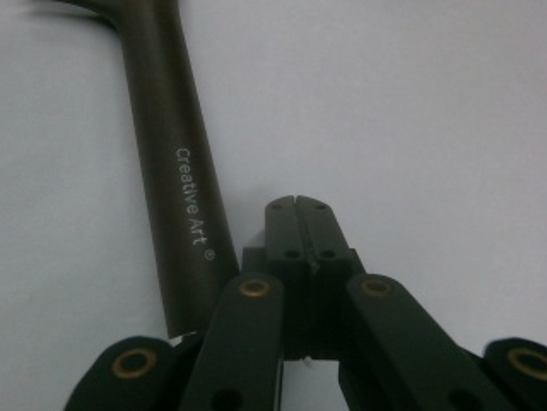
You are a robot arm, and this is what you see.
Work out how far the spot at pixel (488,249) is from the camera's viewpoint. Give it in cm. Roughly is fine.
I'd estimate 14 cm.
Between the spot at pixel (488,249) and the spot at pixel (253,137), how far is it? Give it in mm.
About 98 mm, straight-line.
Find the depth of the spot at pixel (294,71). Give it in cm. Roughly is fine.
I'd say 14 cm.
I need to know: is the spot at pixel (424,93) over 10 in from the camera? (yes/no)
No
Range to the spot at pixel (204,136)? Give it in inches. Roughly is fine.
4 in, roughly.
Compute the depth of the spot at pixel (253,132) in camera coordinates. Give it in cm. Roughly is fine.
Maybe 12 cm.
